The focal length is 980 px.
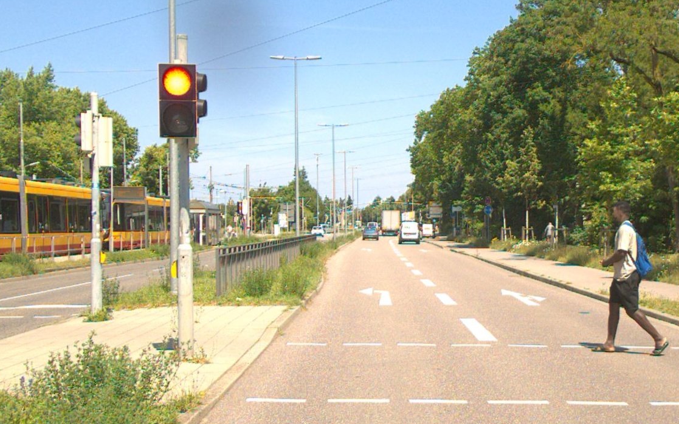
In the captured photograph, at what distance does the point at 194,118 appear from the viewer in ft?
34.0

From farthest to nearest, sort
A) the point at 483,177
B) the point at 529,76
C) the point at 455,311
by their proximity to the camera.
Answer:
the point at 483,177, the point at 529,76, the point at 455,311

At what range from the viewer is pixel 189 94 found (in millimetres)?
10326

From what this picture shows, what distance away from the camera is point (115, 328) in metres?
13.9

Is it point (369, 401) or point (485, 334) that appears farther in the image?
point (485, 334)

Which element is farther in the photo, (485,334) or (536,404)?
(485,334)

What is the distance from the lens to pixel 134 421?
572 centimetres

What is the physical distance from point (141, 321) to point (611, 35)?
28293 mm

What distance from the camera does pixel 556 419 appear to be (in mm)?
7702

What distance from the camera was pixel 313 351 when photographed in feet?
38.8

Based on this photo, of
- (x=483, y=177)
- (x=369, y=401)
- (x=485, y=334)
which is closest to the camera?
(x=369, y=401)

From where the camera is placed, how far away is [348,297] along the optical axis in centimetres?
2062

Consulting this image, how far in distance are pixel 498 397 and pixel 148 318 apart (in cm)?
802

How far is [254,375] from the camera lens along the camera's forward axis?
32.8ft

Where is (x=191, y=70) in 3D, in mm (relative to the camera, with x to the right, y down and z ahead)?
(-1542, -1411, 10385)

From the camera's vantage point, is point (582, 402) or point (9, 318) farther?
point (9, 318)

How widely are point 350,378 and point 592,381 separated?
242 cm

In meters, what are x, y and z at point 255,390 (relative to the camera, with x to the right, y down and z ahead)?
(-0.77, 1.56, 9.06)

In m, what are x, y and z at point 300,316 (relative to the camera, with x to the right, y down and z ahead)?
(-0.64, 1.66, 16.38)

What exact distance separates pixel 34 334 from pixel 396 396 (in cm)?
720

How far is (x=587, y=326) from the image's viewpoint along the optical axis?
48.0 feet

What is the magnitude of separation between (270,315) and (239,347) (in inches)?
143

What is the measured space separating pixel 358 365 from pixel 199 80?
11.2 feet
